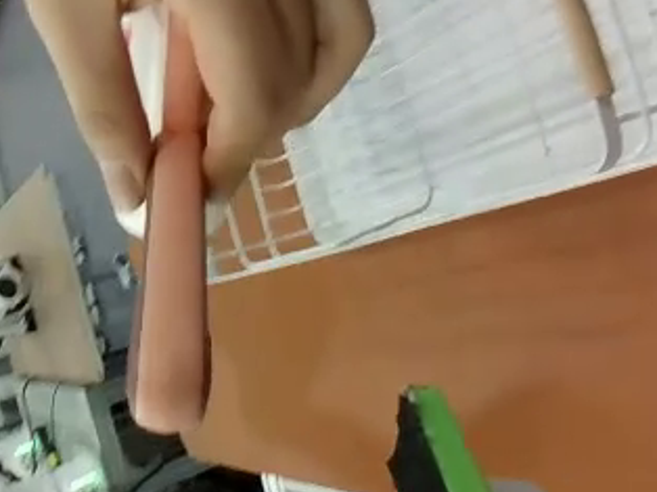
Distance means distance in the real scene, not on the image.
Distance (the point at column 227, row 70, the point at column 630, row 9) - 12.0 inches
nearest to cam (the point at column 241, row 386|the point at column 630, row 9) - the point at column 630, row 9
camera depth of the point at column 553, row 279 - 20.9 inches
